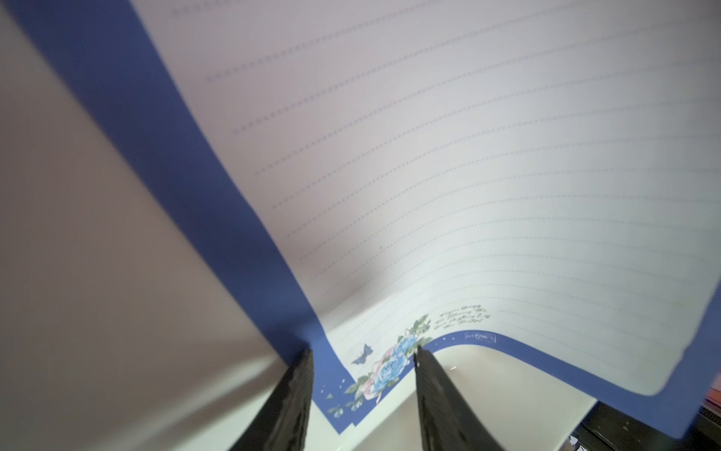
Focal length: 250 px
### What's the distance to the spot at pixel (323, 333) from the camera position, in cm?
9.5 cm

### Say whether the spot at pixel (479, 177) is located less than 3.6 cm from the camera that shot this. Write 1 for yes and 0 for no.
0

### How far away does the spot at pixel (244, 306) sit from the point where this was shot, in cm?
7.4 cm

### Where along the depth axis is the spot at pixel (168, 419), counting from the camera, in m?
0.073 m

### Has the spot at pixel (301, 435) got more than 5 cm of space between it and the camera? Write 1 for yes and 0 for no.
1

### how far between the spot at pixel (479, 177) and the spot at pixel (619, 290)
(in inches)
2.6 in

